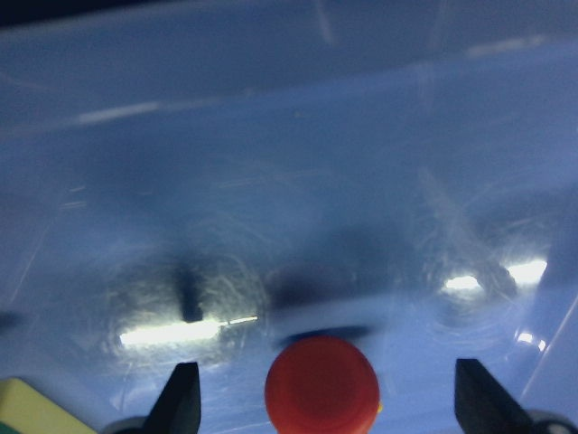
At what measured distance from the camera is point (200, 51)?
0.268ft

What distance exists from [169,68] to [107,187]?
0.034 meters

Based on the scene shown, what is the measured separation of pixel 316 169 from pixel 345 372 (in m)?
0.066

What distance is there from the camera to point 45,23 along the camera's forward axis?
0.244 ft

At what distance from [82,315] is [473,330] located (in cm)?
14.6

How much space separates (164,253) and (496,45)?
0.096 metres

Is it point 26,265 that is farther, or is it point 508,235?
point 508,235

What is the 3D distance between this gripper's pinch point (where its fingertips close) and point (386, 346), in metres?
0.028

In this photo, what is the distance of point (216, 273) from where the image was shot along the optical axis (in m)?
0.125

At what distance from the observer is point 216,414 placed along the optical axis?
18.8 centimetres

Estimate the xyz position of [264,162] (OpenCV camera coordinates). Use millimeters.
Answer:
(-7, -13, 101)

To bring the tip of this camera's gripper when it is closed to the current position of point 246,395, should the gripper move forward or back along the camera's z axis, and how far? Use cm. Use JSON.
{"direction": "forward", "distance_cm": 1.9}

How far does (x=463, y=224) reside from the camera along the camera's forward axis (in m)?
0.126

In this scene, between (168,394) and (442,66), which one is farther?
(168,394)

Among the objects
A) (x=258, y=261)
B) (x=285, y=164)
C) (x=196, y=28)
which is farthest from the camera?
(x=258, y=261)

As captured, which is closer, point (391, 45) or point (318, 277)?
point (391, 45)

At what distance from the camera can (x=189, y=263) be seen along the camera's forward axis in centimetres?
12.0

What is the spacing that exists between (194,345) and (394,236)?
8.0cm

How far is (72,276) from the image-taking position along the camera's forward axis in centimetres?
11.7

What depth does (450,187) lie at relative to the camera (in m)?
0.115

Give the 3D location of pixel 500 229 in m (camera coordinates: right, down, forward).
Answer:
(0.065, 0.004, 0.130)

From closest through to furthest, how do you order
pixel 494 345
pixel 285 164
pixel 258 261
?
pixel 285 164 < pixel 258 261 < pixel 494 345

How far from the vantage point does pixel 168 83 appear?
8.5cm

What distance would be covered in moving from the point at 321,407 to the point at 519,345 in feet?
0.362

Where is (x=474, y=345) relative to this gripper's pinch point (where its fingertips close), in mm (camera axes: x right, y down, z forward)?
(66, -3, 19)

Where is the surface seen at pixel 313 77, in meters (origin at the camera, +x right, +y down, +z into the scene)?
(0.004, -0.029, 0.088)

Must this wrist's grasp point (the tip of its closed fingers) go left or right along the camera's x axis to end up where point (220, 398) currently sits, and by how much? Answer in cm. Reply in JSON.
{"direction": "left", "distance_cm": 4.3}
